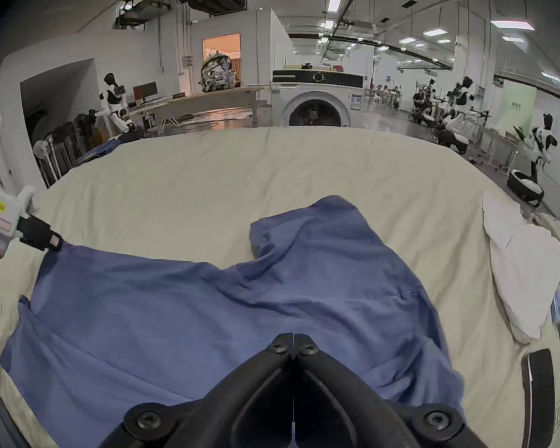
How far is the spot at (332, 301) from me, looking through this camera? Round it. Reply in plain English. About 21 centimetres.
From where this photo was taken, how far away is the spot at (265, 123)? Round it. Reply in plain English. Maybe 134 centimetres.
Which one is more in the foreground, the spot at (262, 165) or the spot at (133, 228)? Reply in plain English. The spot at (133, 228) is closer to the camera.
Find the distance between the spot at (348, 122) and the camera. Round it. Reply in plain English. Maybe 125 centimetres.
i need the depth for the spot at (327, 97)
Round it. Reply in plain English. The spot at (327, 97) sits about 116 centimetres away.
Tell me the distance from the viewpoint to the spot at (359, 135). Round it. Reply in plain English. It's 70 centimetres away.
